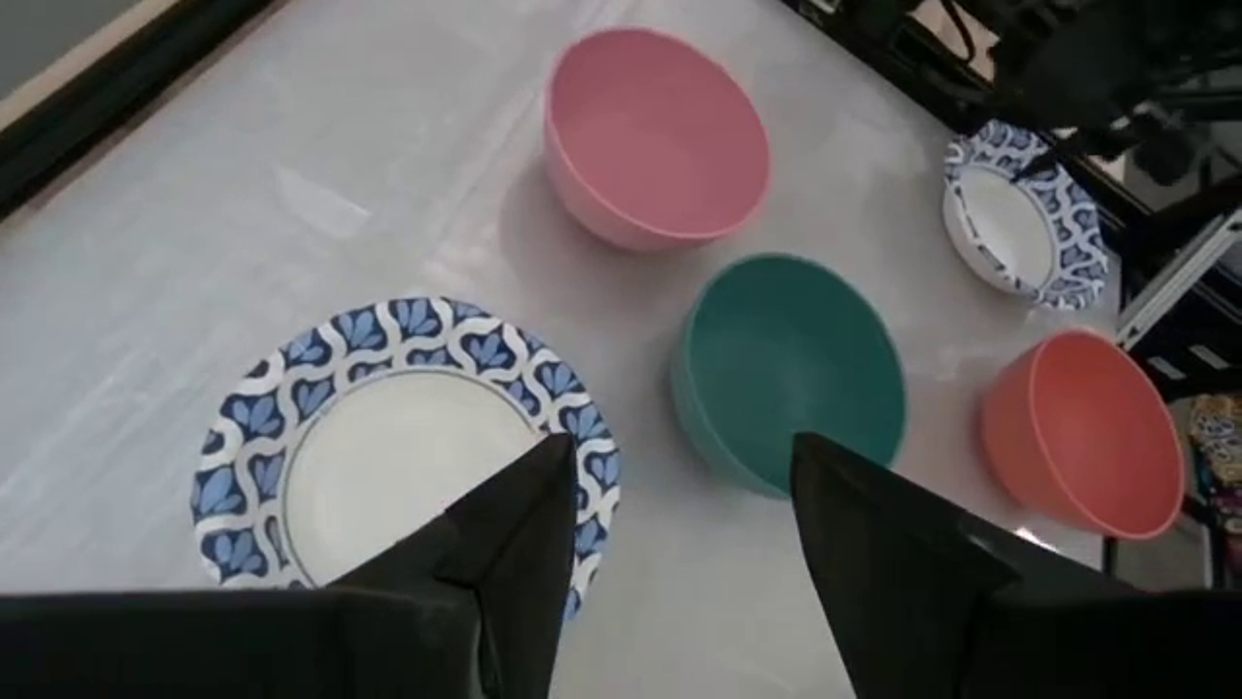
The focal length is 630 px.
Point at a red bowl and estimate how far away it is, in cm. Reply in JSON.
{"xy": [1079, 435], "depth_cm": 51.4}
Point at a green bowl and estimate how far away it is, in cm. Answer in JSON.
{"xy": [786, 367], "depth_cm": 42.7}
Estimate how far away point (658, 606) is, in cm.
36.2
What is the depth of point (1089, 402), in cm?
51.2
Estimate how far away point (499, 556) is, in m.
0.07
